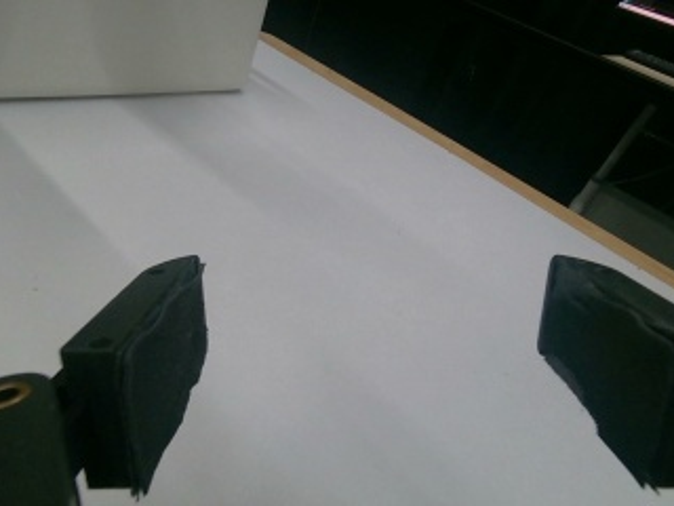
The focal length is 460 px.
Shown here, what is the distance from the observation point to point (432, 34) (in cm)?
147.3

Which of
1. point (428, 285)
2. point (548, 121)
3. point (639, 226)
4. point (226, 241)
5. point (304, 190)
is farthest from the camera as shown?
point (548, 121)

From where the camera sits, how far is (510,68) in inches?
63.32

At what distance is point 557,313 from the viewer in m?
0.092

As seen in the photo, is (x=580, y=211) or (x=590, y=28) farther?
(x=590, y=28)

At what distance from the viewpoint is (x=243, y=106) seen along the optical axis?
1.322ft

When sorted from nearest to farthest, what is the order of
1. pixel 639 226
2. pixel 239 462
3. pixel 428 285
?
pixel 239 462 < pixel 428 285 < pixel 639 226

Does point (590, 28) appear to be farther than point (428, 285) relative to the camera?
Yes

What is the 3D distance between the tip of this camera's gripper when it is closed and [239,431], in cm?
9.4

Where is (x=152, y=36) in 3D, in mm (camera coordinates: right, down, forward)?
(-134, -157, 328)

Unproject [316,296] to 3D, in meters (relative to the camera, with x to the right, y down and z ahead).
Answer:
(-0.011, 0.023, 0.240)

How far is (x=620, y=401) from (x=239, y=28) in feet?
1.263

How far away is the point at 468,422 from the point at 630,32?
2056 mm

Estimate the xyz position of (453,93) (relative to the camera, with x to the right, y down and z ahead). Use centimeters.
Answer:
(38.7, -52.8, 152.0)

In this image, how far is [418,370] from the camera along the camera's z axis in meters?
0.222

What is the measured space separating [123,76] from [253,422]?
281 millimetres

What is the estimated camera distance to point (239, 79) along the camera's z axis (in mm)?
411

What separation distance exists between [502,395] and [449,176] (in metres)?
0.242

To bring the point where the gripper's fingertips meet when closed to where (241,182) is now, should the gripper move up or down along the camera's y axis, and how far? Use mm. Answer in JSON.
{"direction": "up", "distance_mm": 53}

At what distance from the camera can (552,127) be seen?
5.694 feet

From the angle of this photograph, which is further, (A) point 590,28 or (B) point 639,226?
(A) point 590,28

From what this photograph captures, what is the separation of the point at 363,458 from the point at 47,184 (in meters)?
0.213

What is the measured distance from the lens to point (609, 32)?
172.9 centimetres

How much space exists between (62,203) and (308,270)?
0.133m

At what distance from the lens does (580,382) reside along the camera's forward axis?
0.283ft

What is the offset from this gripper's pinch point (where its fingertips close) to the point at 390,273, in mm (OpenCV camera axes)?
(25, 6, 165)

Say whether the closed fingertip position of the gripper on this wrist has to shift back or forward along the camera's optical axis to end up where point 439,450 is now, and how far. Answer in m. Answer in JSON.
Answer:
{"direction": "forward", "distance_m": 0.078}
